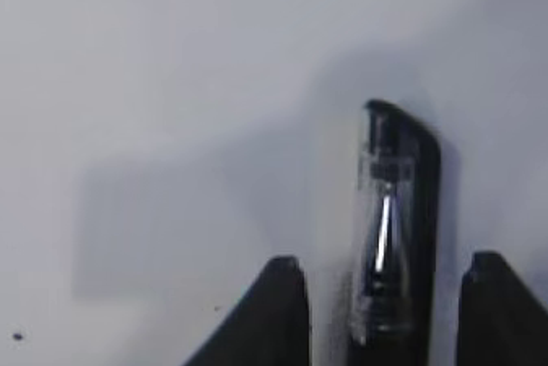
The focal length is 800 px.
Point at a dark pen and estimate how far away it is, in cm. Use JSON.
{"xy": [400, 158], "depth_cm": 12.8}
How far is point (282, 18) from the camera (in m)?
0.134
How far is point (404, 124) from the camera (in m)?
0.127
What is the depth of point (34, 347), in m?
0.135
